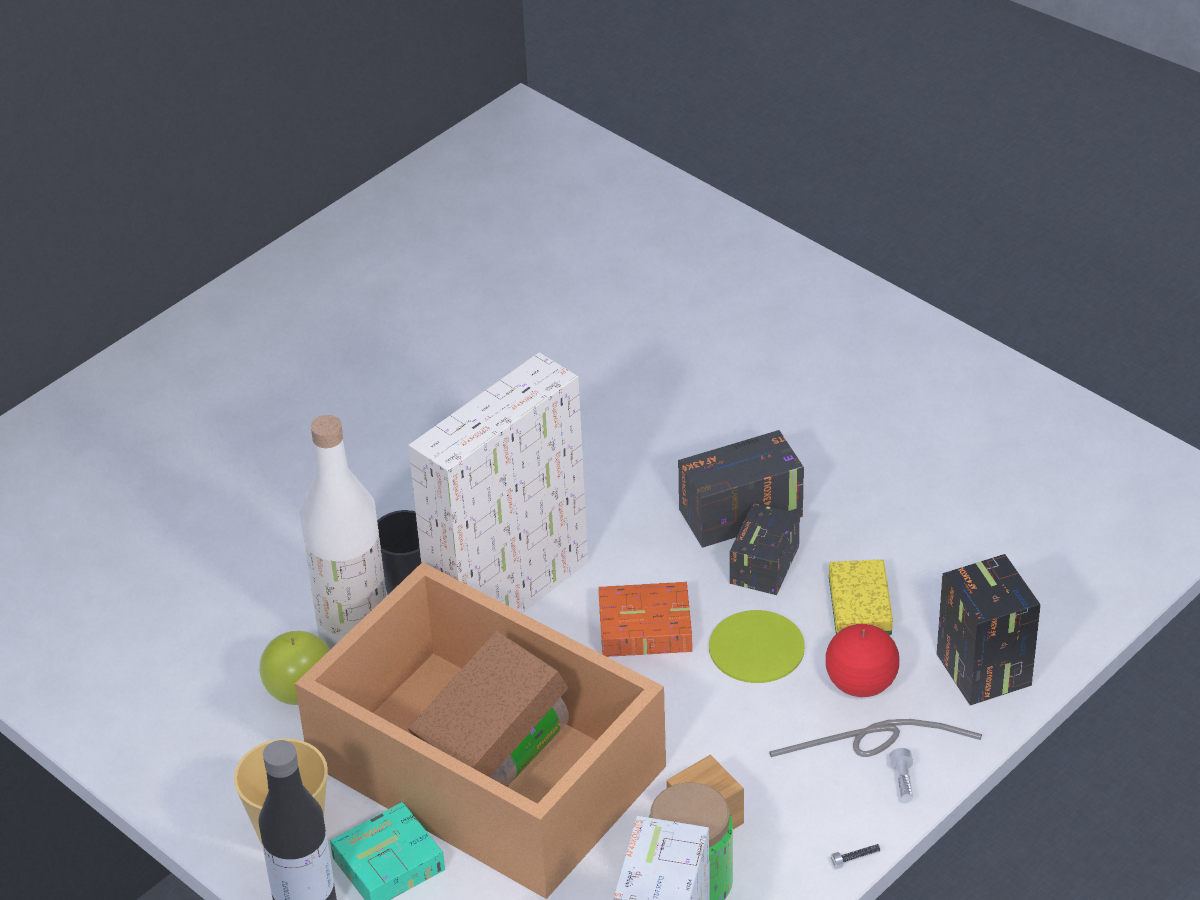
[request] Range to the box at (506, 486)? No need to be exact. Don't use digits.
[reply] Two hundred eighty centimetres
[request] From this vantage point, how far off is the spot at (551, 880)? No need to be exact. Don't use digits.
[reply] Two hundred sixty-five centimetres
[request] Could you estimate how far the spot at (281, 523) is from the camera? No need to be exact. Don't use digits.
[reply] Three hundred five centimetres
[request] camera to the spot at (561, 497) distance pls
No need to be exact. Don't use digits.
[reply] Two hundred eighty-eight centimetres
